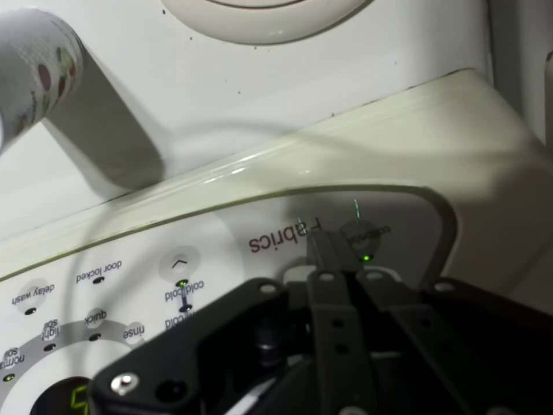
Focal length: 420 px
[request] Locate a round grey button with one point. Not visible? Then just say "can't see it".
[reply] [368, 237]
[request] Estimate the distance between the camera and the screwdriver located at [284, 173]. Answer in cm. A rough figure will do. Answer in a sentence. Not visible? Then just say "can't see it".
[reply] can't see it
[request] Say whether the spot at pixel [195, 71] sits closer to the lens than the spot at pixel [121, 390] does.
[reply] No.
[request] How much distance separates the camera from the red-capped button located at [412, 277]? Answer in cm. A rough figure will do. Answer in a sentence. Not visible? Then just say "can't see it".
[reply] can't see it
